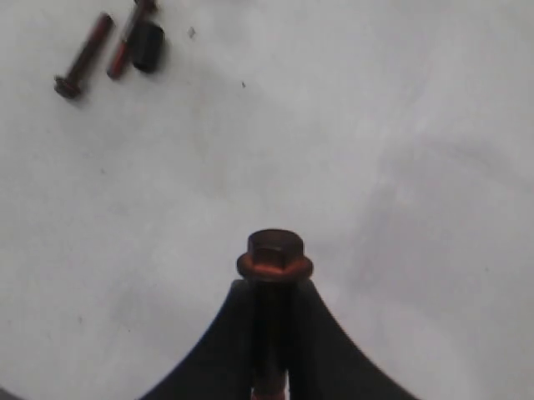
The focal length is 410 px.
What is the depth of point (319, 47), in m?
0.369
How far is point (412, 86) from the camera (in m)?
0.369
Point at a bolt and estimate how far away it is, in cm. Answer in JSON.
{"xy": [68, 87], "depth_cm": 32.9}
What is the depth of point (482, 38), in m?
0.385
